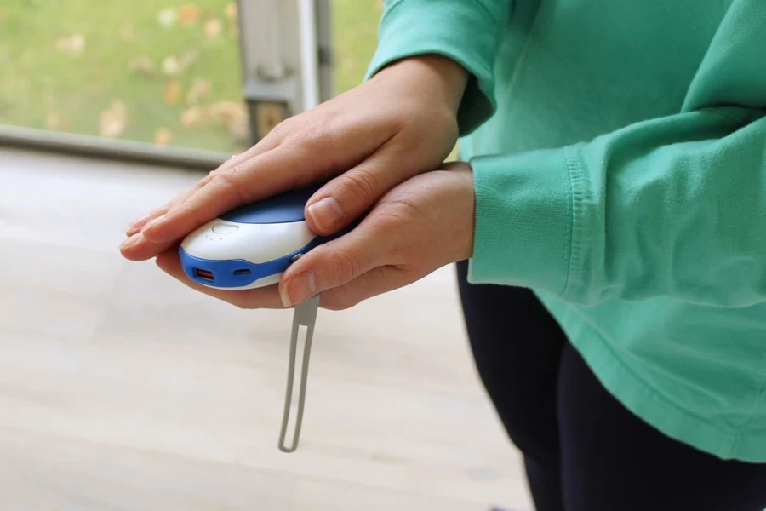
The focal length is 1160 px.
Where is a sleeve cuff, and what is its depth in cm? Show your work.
Pixel: (523, 221)
Opposite edges: (523, 285), (526, 152)
Size in the image = √((526 − 523)² + (285 − 152)²) = 133 px
Real size ≈ 6.5 cm
Depth = focal length × real size ÷ size in the image = 1160 × 6.5 ÷ 133 = 56.7 cm
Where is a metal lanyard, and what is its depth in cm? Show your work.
Pixel: (308, 322)
Opposite edges: (286, 451), (310, 298)
Size in the image = √((310 − 286)² + (451 − 298)²) = 155 px
Real size ≈ 8.0 cm
Depth = focal length × real size ÷ size in the image = 1160 × 8.0 ÷ 155 = 59.9 cm
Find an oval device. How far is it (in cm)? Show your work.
Pixel: (250, 244)
Opposite edges: (184, 271), (340, 233)
Size in the image = √((340 − 184)² + (271 − 233)²) = 161 px
Real size ≈ 8.1 cm
Depth = focal length × real size ÷ size in the image = 1160 × 8.1 ÷ 161 = 58.4 cm
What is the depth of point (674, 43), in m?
0.57
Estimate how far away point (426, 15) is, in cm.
61.2
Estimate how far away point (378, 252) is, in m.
0.56
